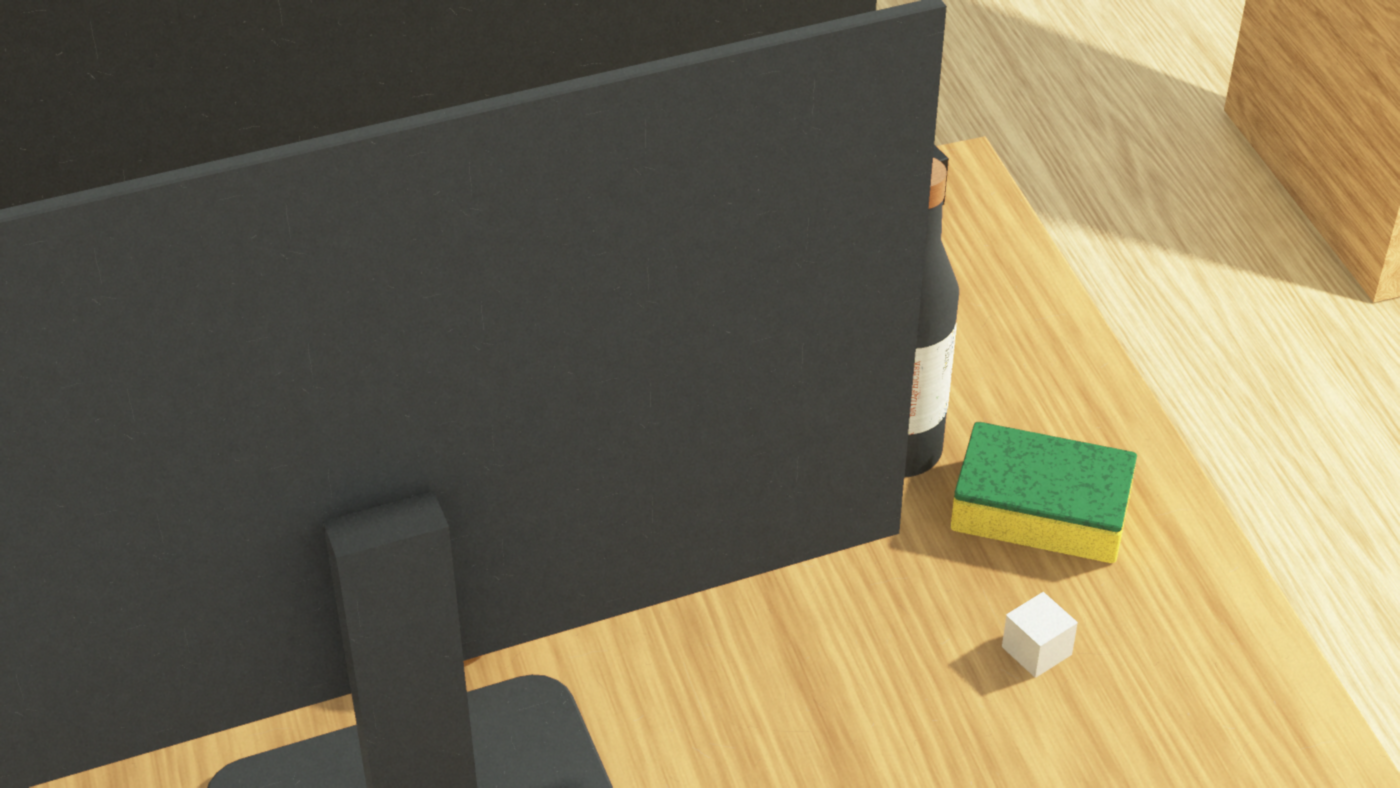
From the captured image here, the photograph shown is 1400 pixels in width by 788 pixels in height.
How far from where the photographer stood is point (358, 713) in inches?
46.98

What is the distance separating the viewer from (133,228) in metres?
0.96

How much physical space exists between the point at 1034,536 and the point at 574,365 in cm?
46.2

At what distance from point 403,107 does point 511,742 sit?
0.72 m

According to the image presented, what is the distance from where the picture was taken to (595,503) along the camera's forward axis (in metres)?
1.18

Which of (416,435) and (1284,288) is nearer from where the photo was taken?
(416,435)

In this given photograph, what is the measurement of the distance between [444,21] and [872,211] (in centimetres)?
83.4

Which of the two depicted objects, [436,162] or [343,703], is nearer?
[436,162]

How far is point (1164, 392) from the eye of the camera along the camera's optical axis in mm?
2614

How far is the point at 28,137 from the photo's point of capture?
5.973ft

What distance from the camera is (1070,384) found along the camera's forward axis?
1.58 meters

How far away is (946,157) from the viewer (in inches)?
66.40

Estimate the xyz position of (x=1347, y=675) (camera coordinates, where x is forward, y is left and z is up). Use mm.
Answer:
(2325, -645, -280)

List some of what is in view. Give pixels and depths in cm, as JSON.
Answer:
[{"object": "sponge", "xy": [1043, 491], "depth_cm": 146.3}]

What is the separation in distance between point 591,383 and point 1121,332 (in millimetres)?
1656

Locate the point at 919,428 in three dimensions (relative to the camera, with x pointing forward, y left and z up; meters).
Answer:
(1.490, -0.140, -0.022)

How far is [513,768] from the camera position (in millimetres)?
1341

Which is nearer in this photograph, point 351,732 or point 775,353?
point 775,353
